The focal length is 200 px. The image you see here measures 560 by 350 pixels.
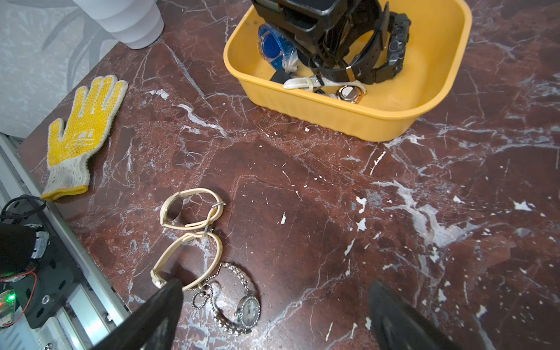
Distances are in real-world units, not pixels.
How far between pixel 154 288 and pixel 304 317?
0.573 feet

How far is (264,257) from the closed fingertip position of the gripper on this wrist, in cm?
12.7

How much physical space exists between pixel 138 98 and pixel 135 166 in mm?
133

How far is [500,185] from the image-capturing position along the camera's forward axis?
0.19 m

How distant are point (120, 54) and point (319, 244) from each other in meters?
0.53

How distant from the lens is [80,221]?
0.948 feet

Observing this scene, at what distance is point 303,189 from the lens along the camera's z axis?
234 mm

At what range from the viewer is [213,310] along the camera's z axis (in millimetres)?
206

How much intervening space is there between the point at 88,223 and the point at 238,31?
1.074 ft

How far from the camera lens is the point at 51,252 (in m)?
0.27

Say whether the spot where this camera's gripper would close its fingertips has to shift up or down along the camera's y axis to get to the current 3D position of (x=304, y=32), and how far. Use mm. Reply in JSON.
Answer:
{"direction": "up", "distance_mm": 155}

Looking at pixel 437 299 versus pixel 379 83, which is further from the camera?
pixel 379 83

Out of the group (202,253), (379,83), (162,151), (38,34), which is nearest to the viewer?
(202,253)

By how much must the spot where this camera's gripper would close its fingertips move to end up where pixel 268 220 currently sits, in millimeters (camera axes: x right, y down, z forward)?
(-7, -2, 135)

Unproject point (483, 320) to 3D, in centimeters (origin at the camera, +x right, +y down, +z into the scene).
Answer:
(17.5, 11.1, 16.4)

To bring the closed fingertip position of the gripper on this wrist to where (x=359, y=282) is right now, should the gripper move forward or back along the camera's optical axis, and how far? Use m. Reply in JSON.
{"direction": "forward", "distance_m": 0.096}

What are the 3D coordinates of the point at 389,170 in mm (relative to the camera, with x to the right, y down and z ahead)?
(129, -6, 221)

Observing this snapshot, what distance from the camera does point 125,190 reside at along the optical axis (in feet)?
0.95

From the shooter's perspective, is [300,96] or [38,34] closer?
[300,96]

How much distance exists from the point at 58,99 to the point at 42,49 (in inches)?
3.61

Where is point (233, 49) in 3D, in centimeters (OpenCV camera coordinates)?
(-5.3, -15.4, 25.6)

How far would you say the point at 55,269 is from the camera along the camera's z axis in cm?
25.7

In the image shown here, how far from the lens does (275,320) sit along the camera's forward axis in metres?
0.20

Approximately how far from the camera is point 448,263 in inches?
7.13

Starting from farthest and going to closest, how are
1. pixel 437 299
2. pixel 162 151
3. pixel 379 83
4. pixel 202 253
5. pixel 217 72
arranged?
pixel 217 72
pixel 162 151
pixel 379 83
pixel 202 253
pixel 437 299

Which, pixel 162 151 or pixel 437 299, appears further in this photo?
pixel 162 151

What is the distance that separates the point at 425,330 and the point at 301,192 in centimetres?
17.3
